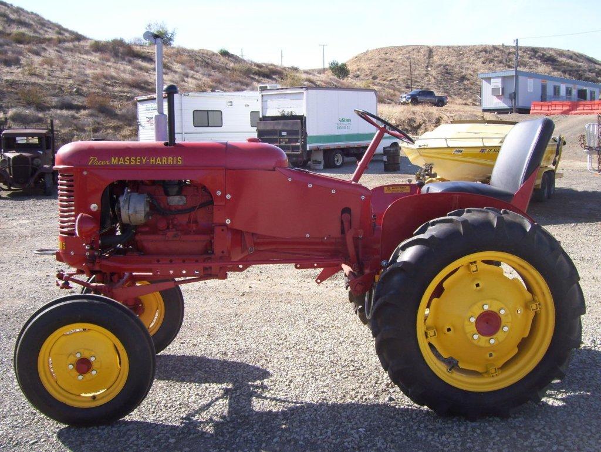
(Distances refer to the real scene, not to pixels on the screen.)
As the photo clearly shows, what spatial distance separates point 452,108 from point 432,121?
37.6ft

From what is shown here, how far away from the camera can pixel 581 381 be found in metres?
3.70

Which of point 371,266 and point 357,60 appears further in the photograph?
point 357,60

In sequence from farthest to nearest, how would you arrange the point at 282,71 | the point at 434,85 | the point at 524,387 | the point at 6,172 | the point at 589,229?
the point at 434,85
the point at 282,71
the point at 6,172
the point at 589,229
the point at 524,387

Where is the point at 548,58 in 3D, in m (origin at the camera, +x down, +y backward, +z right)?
(-23.13, -77.88, 34.34)

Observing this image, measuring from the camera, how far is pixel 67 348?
10.6 ft

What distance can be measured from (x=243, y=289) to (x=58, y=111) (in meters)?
27.0

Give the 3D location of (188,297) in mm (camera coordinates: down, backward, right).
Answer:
(747, -5887, -1171)

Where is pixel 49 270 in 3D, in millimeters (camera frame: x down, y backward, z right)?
(576, -7215, -3220)

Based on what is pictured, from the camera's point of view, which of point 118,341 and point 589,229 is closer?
point 118,341

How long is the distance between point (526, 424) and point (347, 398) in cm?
105

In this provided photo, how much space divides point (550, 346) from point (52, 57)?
40.1m

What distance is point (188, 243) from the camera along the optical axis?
12.3 feet

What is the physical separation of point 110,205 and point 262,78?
1700 inches

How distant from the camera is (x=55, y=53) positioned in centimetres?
3850

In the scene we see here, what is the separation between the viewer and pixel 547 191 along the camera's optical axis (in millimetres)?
12469

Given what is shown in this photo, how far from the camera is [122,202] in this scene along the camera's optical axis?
355cm

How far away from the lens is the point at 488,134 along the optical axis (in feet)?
38.8

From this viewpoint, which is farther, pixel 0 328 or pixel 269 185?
pixel 0 328

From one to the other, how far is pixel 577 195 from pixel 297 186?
11.5m

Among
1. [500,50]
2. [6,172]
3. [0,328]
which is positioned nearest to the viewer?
[0,328]

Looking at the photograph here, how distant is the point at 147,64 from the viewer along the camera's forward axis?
41.2 metres

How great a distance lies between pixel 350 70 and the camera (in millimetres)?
70000
